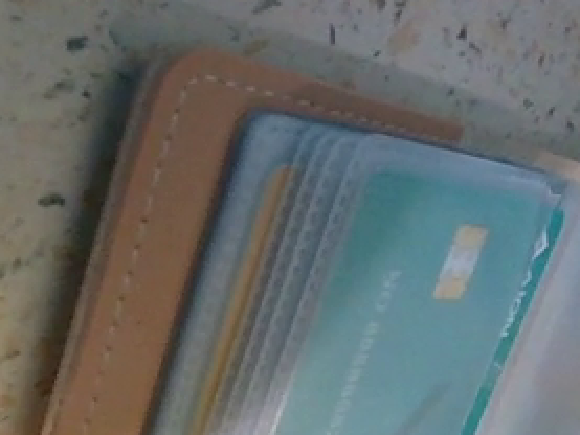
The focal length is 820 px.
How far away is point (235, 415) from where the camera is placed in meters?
0.095

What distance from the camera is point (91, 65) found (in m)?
0.080

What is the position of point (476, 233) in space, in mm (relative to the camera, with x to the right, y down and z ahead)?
(26, 2, 114)

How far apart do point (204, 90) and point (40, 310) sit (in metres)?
0.029

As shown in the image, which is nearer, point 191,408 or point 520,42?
point 191,408

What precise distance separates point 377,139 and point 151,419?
4.1cm

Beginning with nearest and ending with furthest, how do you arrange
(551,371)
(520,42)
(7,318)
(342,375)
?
(7,318) → (342,375) → (520,42) → (551,371)

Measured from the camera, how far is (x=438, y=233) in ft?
0.354

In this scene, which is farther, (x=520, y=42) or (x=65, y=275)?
(x=520, y=42)

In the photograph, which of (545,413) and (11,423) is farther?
(545,413)

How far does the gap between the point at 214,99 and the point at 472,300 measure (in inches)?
2.23

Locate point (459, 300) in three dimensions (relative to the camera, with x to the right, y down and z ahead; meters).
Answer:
(0.024, 0.012, 0.118)

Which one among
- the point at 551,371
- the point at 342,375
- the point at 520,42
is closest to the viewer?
the point at 342,375

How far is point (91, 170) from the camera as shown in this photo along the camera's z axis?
3.30 inches

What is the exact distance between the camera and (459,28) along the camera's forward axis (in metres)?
0.120

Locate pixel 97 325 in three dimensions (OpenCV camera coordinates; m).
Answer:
(-0.020, 0.011, 0.083)

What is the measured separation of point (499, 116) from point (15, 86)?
3.34 inches

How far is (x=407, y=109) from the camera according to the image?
0.110 metres

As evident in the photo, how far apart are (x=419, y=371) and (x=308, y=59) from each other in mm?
47

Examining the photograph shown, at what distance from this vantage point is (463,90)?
4.97 inches

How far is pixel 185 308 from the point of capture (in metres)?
0.088

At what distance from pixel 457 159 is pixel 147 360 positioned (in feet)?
0.155

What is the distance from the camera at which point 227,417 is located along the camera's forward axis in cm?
9.5
